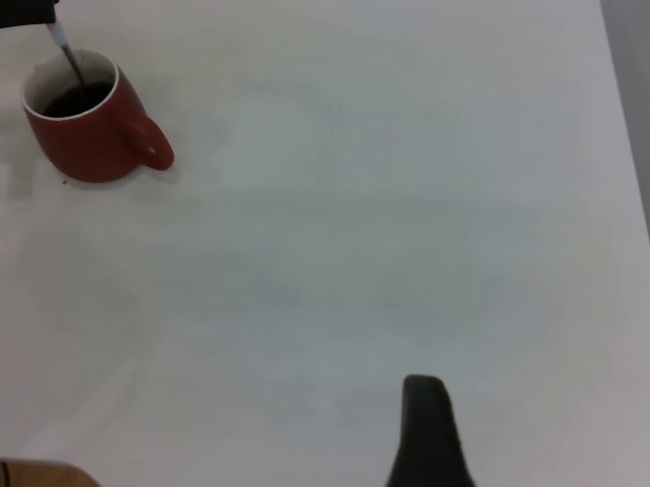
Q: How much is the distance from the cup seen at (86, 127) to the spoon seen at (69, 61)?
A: About 8.2 cm.
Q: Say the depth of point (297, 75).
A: About 64.2 cm.
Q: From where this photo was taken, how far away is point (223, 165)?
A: About 58.6 cm.
